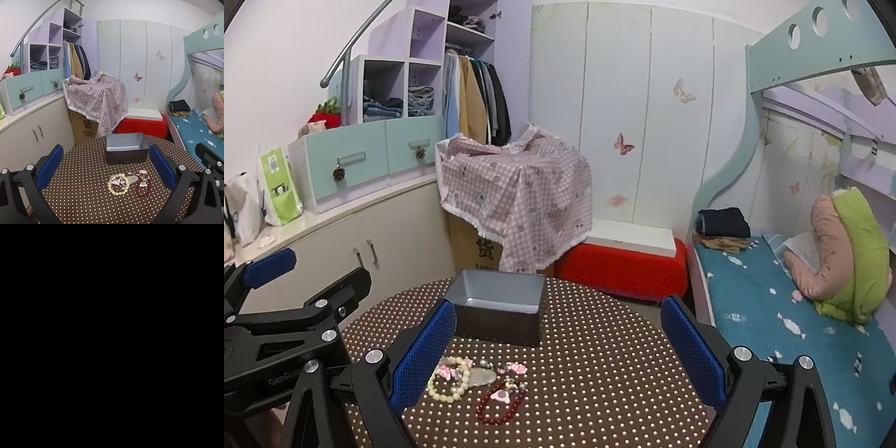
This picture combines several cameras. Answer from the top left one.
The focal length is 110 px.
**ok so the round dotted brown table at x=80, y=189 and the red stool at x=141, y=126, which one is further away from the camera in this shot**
My answer is the red stool.

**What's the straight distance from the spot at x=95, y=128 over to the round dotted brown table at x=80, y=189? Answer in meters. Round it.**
My estimate is 0.90 meters.

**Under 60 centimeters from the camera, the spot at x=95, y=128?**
nope

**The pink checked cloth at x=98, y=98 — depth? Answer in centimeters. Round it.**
The camera is 95 centimeters from the pink checked cloth at x=98, y=98.

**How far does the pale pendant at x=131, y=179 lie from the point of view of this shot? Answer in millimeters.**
Somewhere near 269 millimeters.

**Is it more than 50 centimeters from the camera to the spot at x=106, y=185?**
nope

